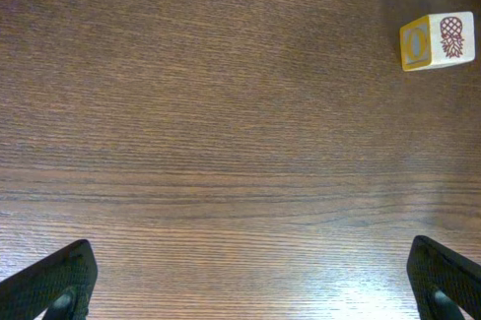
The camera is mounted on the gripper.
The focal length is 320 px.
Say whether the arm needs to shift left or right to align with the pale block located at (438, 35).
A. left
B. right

B

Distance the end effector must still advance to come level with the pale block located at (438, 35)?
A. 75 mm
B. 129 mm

B

